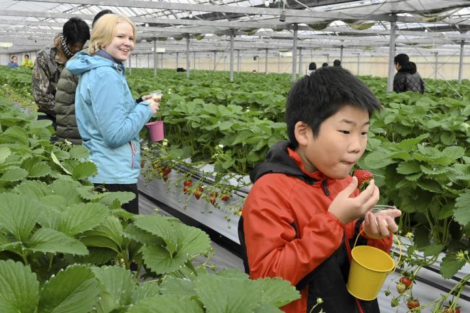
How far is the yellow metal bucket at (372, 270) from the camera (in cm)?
147.5
